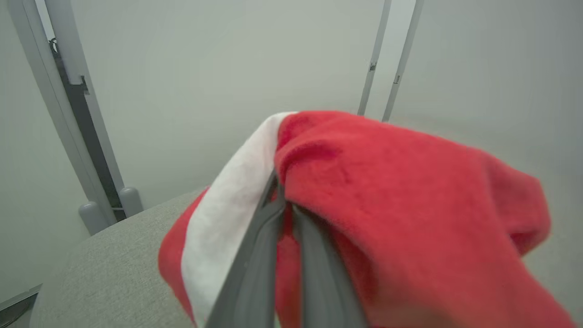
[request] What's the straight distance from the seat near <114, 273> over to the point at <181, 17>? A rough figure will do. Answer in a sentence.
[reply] Taking depth into account, the seat near <114, 273> and the point at <181, 17> are 19 inches apart.
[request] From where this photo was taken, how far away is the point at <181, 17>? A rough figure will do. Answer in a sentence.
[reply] Relative to the camera, the point at <181, 17> sits at a depth of 18 inches.
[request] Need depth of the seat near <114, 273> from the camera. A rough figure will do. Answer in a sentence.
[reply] The distance between the lens and the seat near <114, 273> is 9 inches.
